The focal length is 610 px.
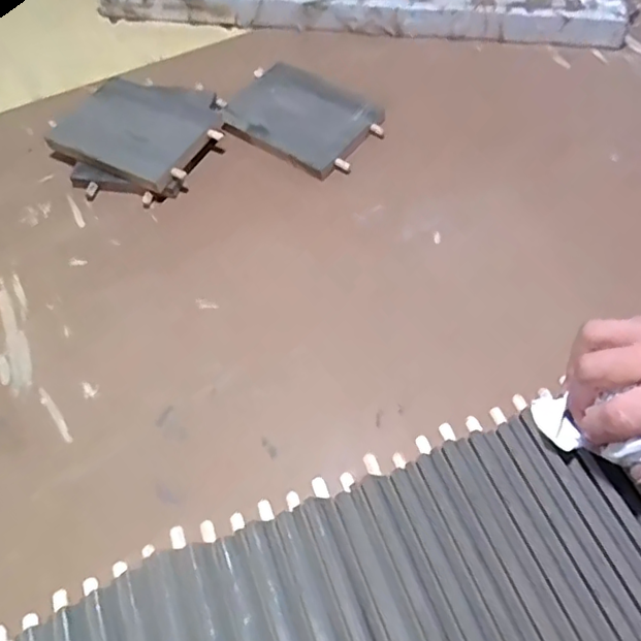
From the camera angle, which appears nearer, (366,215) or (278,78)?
(366,215)

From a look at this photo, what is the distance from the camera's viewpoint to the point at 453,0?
73.7 cm

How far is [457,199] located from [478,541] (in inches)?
14.35

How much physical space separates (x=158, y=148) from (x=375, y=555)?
0.474 meters

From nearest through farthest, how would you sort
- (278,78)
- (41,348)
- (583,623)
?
(583,623) → (41,348) → (278,78)

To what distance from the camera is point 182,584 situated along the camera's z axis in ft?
1.135

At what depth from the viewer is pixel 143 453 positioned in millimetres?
483

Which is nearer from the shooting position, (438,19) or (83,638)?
(83,638)

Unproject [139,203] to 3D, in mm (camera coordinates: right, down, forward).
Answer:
(-188, -122, 635)

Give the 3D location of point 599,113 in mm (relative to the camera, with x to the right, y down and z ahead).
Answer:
(311, -231, 667)

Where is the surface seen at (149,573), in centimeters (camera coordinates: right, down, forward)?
(-9.7, 14.3, 35.0)

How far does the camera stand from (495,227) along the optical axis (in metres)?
0.578

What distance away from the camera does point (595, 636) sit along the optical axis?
0.318 metres

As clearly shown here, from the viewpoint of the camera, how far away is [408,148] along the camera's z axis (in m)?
0.652

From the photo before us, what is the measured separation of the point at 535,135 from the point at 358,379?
33.3 centimetres

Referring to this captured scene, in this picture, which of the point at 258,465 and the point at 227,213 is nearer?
the point at 258,465

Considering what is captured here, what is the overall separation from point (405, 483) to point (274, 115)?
46.3 cm

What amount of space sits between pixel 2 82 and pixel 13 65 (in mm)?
36

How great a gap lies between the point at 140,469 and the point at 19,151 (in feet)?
1.378

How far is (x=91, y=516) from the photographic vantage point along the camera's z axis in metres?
0.458

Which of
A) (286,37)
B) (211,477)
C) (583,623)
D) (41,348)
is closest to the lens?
(583,623)

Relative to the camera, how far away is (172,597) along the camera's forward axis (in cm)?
34.3

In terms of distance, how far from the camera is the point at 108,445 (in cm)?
49.2
